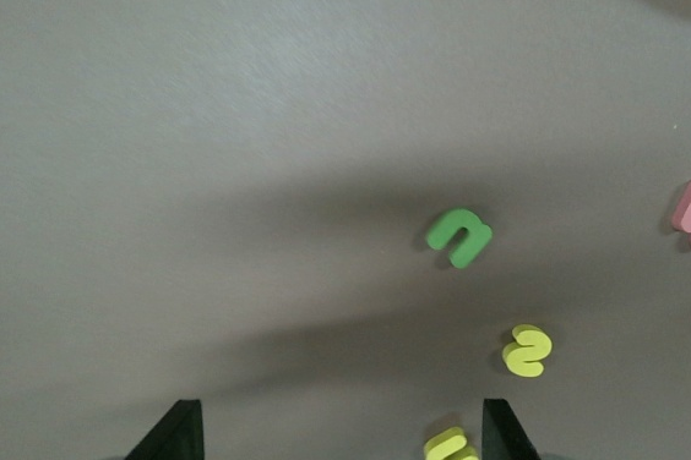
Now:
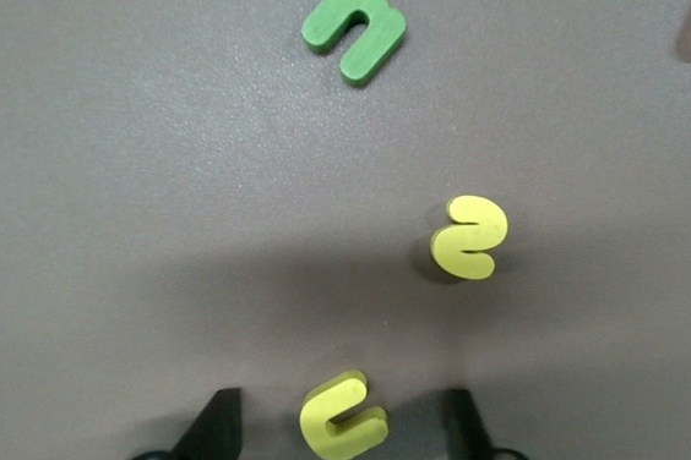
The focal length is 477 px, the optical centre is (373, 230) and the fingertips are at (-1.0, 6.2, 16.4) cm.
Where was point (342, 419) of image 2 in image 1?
[451, 457]
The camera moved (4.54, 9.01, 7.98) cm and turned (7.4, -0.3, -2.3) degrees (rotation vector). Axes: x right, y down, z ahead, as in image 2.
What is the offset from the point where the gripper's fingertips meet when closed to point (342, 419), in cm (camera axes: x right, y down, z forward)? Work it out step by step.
Match in image 1: (451, 457)
Lens distortion: small
Without the rotation = (451, 457) rotated by (-7.4, 0.3, 2.3) degrees = (448, 542)
Shift in y = 542 − 419 = 123 px
Pixels from centre = 542 − 230 = 312 px
Depth = (focal length × move down − pixels from centre × move ahead) ÷ shift = (477 × 9.01 − 312 × 7.98) ÷ 123 = (4297.77 − 2489.76) ÷ 123 = 1808.01 ÷ 123 = 14.7 cm
Right of the camera = (x − centre x) × depth ÷ focal length = (342 − 373) × 14.7 ÷ 477 = -1.0 cm
Down from the camera = (y − centre y) × depth ÷ focal length = (419 − 230) × 14.7 ÷ 477 = 5.8 cm
From the fingertips = (right, down, depth) − fingertips = (-1.0, 5.8, 14.7) − (-1.0, 6.2, 16.4) = (0.0, -0.4, -1.7) cm
Between the fingers? yes
